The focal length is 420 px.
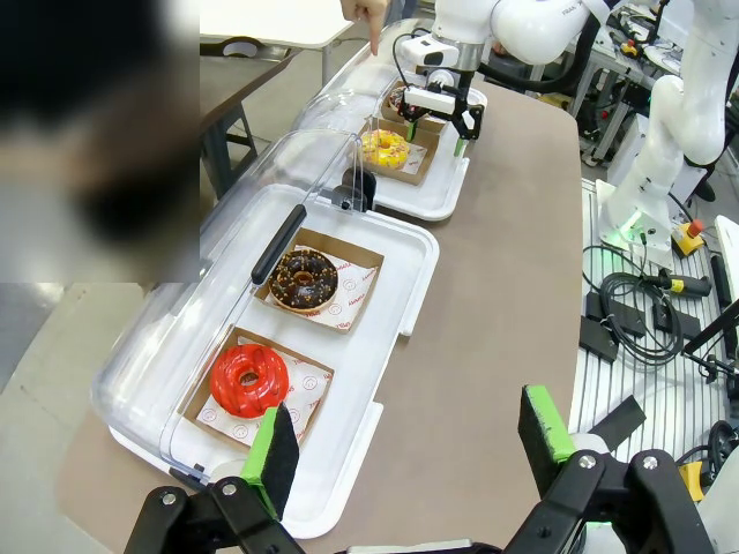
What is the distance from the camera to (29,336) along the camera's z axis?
1324 mm

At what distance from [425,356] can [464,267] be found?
6.46 inches

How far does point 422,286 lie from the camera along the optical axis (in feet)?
1.855

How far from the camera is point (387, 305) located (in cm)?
56.6

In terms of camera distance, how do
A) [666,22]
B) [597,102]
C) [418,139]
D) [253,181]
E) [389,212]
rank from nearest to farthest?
[253,181]
[389,212]
[418,139]
[666,22]
[597,102]

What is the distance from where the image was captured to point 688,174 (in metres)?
1.726

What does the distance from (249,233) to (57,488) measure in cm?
41.7

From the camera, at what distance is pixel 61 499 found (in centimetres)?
37.2

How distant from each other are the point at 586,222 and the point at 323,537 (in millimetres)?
887

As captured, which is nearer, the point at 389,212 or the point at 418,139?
the point at 389,212

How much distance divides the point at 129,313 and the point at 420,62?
4.640 ft

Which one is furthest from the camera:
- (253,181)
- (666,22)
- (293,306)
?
(666,22)

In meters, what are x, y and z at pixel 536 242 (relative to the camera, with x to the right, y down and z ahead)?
(0.282, -0.068, 0.667)

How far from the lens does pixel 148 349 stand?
329mm

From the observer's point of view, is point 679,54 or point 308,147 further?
point 679,54

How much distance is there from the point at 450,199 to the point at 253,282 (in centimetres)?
41.6

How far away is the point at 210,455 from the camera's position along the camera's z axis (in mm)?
417

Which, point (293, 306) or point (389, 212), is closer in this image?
point (293, 306)

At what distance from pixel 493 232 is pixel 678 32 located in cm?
223.8

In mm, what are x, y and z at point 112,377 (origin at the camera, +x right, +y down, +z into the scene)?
(-228, 85, 319)

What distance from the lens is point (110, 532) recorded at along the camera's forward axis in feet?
1.195

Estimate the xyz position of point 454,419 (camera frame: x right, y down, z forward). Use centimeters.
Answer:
(10.6, 16.9, 49.2)

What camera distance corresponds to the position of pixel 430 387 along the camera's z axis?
0.513 meters
